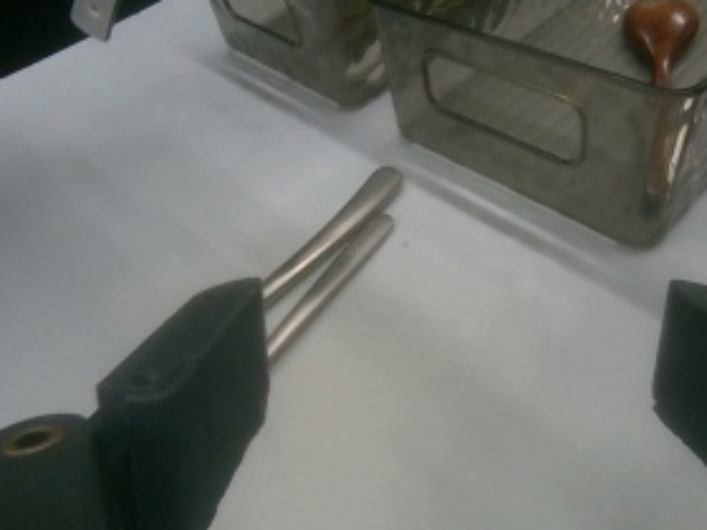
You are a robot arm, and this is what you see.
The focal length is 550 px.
The point at (x=475, y=135) and the point at (x=79, y=170): which one is nearer to the camera?
Answer:
the point at (x=475, y=135)
Please report how much more distance separates the camera from the point at (x=306, y=1) than from the point at (x=178, y=490). A rough figure will do. Say it as you would aloud.
Answer:
twenty-two centimetres
Depth-wise, which is further back, the point at (x=228, y=256) or the point at (x=304, y=341)?
Answer:
the point at (x=228, y=256)
